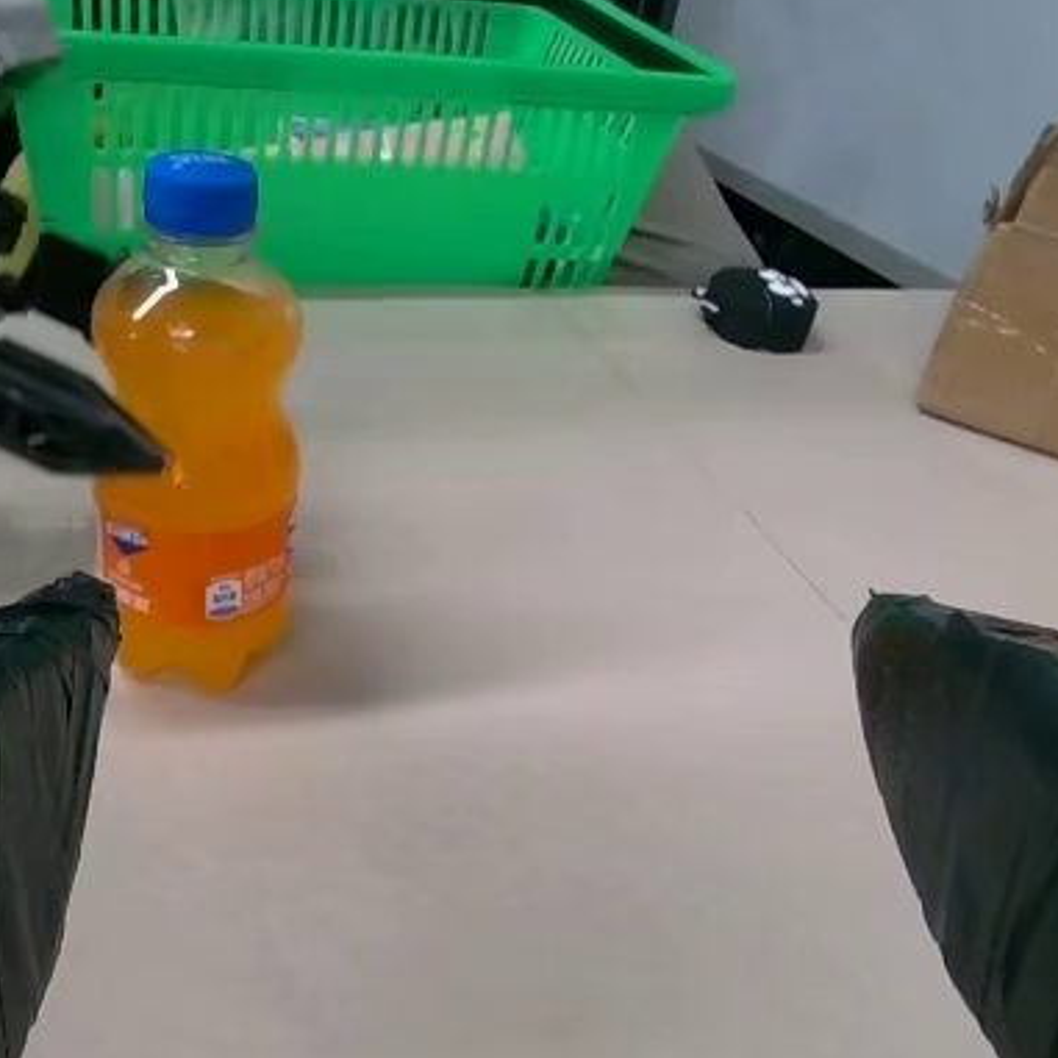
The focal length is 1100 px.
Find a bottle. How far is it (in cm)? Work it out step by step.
Pixel: (195, 323)
Edges: (197, 154), (197, 684)
Size in the image = 684 - 154 = 530 px
Real size ~ 15.2 cm
Depth = focal length * real size / size in the image = 1100 * 15.2 / 530 = 31.5 cm
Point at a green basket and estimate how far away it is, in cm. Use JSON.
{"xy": [454, 129], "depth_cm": 59.1}
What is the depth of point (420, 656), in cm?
35.4
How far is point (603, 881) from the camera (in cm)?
28.8
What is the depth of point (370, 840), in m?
0.293
